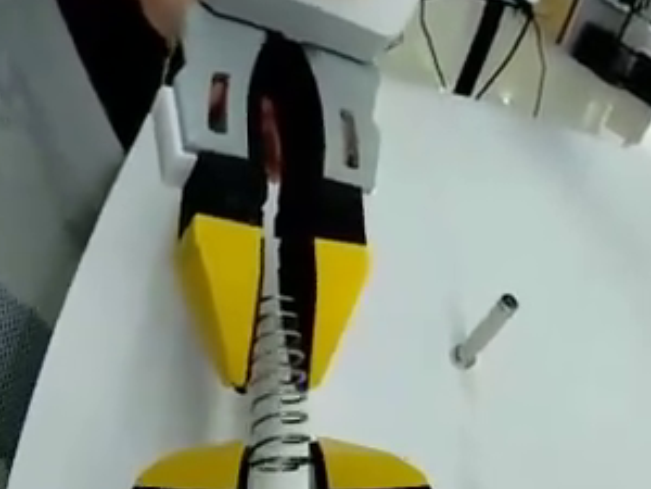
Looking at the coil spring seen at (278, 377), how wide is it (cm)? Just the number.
1.6
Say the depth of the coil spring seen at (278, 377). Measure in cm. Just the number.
12.7
